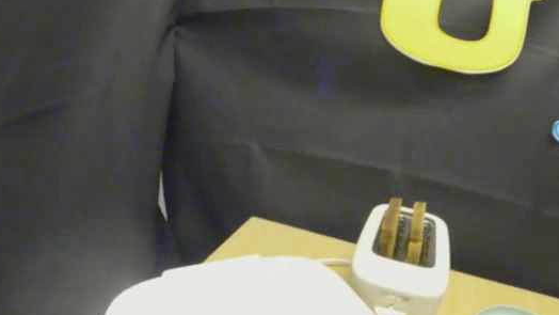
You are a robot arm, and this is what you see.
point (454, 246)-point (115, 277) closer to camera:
point (454, 246)
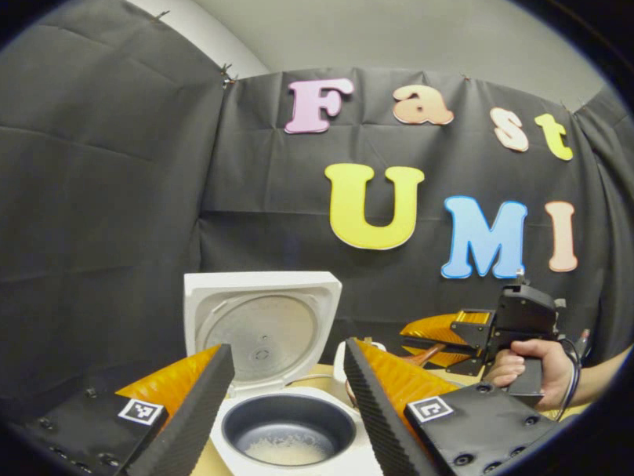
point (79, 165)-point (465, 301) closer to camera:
point (79, 165)
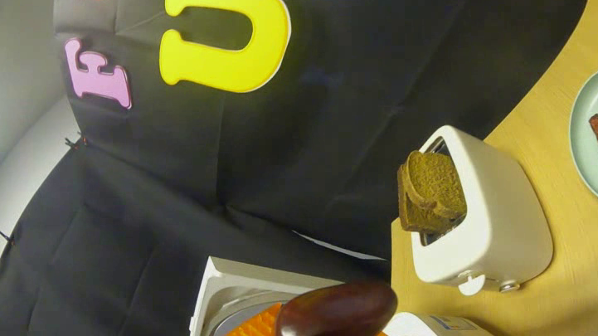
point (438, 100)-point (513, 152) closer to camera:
point (513, 152)
